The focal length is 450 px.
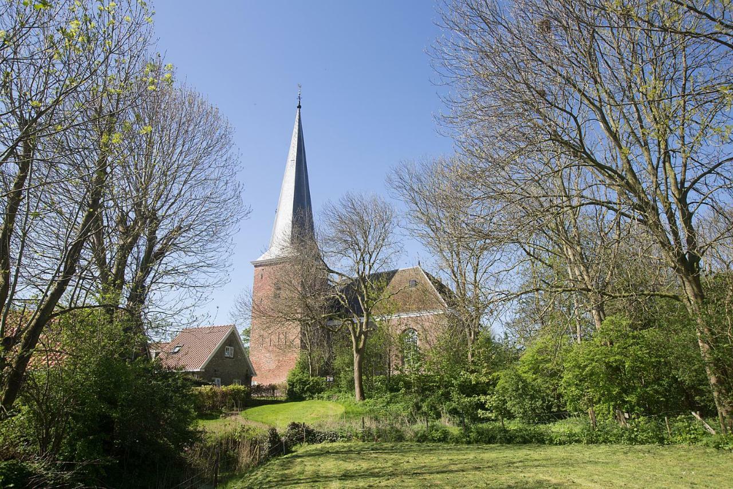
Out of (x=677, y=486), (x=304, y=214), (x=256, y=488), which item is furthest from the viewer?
(x=304, y=214)

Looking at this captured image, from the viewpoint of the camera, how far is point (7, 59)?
4.07 m

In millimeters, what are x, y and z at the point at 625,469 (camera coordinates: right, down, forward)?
(4592, 3988, 8023)

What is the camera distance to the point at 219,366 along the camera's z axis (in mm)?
26406

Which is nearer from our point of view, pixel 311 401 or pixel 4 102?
pixel 4 102

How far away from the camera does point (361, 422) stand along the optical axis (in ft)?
47.4

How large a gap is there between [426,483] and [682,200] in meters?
6.86

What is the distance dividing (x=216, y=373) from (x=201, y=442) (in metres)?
15.9

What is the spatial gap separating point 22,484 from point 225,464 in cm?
551

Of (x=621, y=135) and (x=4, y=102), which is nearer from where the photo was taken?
(x=4, y=102)

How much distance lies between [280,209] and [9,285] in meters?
28.1

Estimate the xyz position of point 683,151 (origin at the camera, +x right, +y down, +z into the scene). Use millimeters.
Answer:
(4838, -1425, 6910)

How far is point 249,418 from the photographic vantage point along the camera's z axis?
18516 mm

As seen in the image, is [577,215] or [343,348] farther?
[343,348]

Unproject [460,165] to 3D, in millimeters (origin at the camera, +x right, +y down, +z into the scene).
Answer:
(1868, -1567, 8977)

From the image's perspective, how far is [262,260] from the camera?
116 feet

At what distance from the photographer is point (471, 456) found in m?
10.3

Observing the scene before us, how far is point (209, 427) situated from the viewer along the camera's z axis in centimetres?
1371

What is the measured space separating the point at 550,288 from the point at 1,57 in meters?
8.36

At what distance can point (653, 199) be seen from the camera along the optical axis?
8.28 metres

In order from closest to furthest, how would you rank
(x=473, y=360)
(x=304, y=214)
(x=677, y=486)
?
1. (x=677, y=486)
2. (x=473, y=360)
3. (x=304, y=214)

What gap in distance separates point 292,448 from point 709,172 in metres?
11.6

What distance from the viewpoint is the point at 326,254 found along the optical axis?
928 inches
